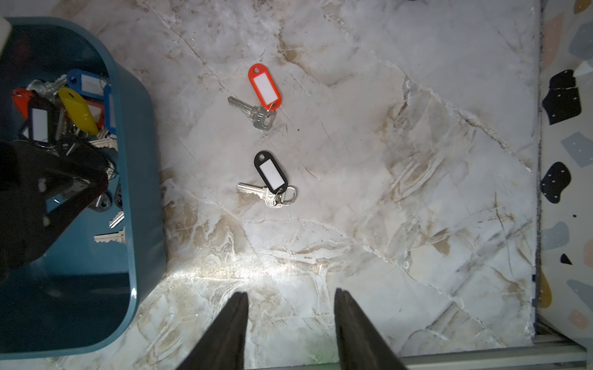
point (69, 94) depth estimate ... 19 centimetres
depth reading for point (378, 14) ... 22 centimetres
point (298, 185) observed depth ... 23 centimetres
Euclidean distance point (378, 14) to point (181, 127) ... 24 centimetres
